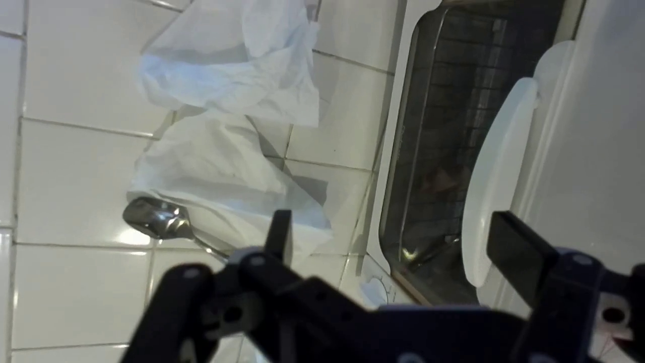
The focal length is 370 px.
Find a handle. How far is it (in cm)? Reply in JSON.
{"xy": [491, 186], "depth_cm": 23.0}
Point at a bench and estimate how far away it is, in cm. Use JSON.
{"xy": [75, 186], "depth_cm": 32.6}
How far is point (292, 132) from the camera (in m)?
0.384
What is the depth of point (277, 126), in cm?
37.6
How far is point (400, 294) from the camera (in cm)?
38.5
